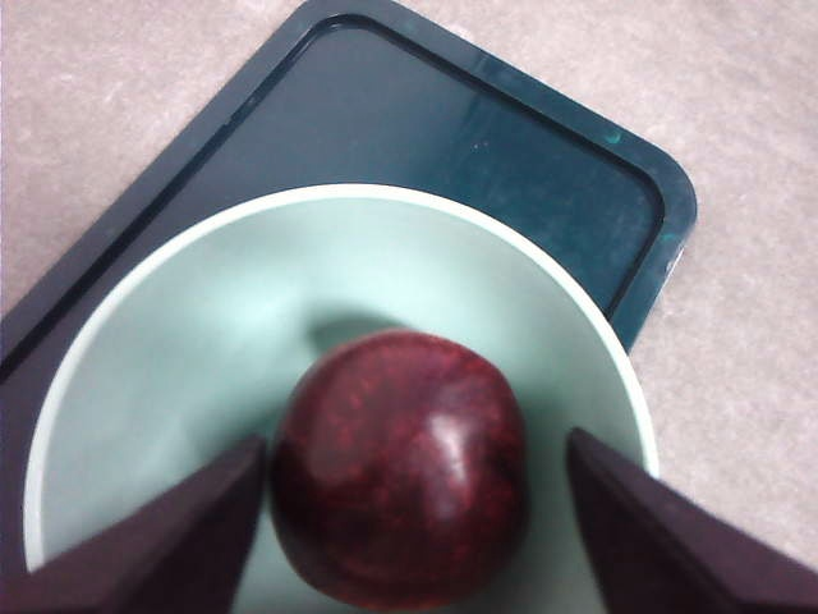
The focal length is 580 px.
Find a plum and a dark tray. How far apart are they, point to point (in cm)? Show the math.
Plum: at (398, 479), depth ~ 10.5 cm
Dark tray: at (382, 117), depth ~ 21.1 cm
Difference in the image plane ~ 10.1 cm
Depth difference = 21.1 - 10.5 = 10.6 cm
Straight-line distance = sqrt(difference in the image plane**2 + depth difference**2) = sqrt(10.1**2 + 10.6**2) = 14.6 cm
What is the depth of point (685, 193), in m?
0.203
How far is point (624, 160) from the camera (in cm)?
20.7
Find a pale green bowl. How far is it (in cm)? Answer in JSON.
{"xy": [168, 333], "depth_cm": 14.1}
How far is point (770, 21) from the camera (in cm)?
24.4
